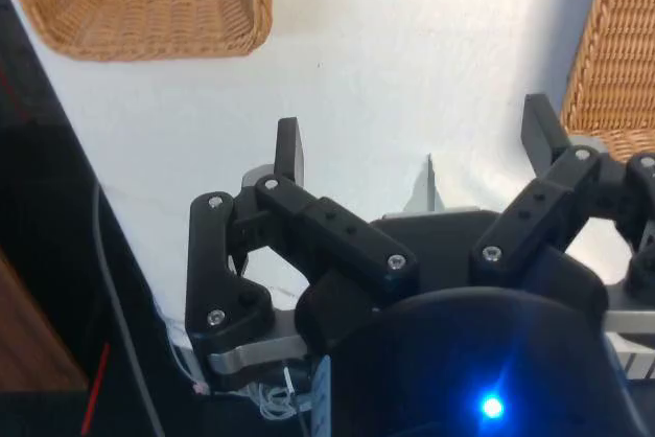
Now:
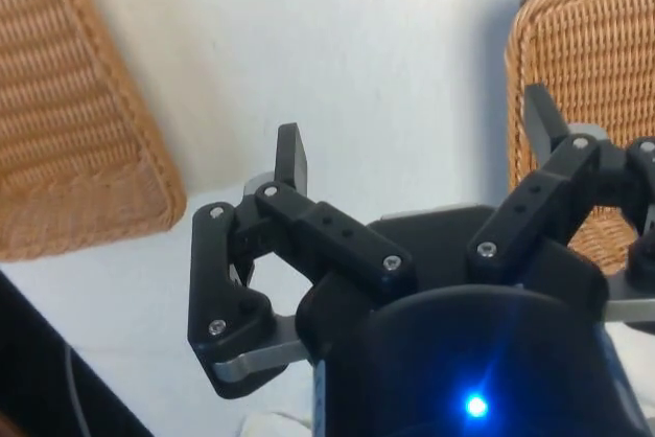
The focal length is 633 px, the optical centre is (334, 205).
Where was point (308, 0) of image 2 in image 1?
out of view
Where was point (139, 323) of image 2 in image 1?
[173, 168]
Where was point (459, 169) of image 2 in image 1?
[520, 58]
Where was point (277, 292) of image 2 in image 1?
[314, 159]
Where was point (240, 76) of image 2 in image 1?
out of view
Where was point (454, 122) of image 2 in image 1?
[531, 6]
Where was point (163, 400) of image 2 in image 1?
[173, 257]
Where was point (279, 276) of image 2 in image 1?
[320, 142]
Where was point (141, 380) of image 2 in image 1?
[158, 230]
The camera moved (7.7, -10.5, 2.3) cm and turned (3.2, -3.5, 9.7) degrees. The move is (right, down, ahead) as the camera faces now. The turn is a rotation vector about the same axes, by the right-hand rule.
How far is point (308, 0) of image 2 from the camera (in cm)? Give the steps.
In image 1: out of view, so can't triangulate
Estimated depth ~ 46.7 cm
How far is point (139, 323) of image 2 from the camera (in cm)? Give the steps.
In image 1: (173, 168)
Lens distortion: small
With the camera's turn undone = (173, 168) rotated by (-3.2, 3.5, -9.7) degrees = (213, 228)
Shift in y = 228 - 323 = -95 px
Pixels from centre = 228 - 205 = 23 px
Depth = (focal length * move down - pixels from centre * move ahead) / shift = (633 * (-10.5) - 23 * 2.3) / (-95) = (-6646.5 - 52.9) / (-95) = -6699.4 / (-95) = 70.5 cm
